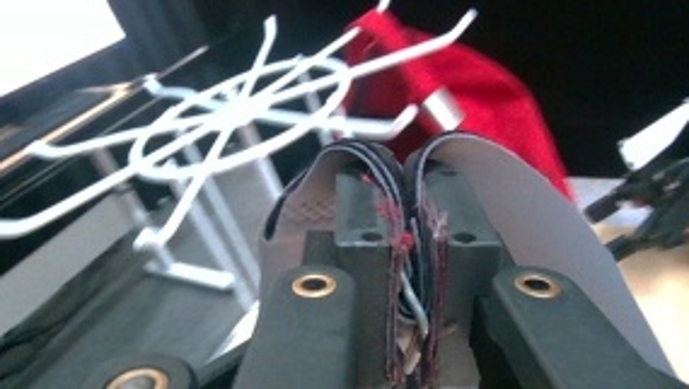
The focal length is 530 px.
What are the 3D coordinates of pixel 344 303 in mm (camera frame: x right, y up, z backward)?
(0, -14, -70)

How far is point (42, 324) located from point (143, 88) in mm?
1207

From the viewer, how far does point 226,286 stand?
1842 mm

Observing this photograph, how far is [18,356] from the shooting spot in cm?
190.2

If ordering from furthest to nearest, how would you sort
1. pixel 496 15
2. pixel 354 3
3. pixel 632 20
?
pixel 354 3 > pixel 496 15 > pixel 632 20

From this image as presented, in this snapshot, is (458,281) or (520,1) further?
(520,1)

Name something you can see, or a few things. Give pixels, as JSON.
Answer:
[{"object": "red cap", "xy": [487, 93]}]

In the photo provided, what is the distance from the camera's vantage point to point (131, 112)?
1357 mm

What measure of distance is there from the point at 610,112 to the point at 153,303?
1.614 metres

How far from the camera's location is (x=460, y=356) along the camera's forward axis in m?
0.088

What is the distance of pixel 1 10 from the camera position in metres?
1.472

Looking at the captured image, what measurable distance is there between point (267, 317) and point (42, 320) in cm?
236.1

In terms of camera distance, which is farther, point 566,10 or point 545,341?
point 566,10

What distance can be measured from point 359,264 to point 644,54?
1.340 meters

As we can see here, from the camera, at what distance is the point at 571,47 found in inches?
49.82

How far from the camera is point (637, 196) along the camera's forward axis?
597mm

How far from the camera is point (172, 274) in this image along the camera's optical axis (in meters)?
1.985

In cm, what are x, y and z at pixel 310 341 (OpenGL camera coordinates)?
(-0.4, -1.8, -6.3)
